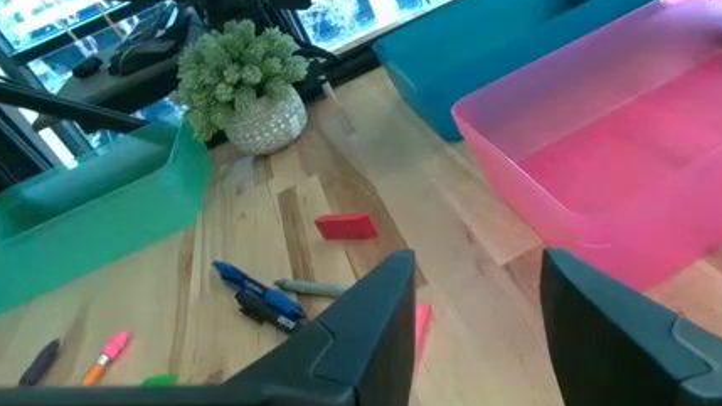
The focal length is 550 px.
| which farther the point at column 280, row 364 or the point at column 648, row 133 | The point at column 648, row 133 |
| the point at column 108, row 339 distance from the point at column 169, row 369 | 95 mm |
| the point at column 169, row 369 z distance from camera | 394 mm |
| the point at column 108, row 339 camera depth | 461 mm |
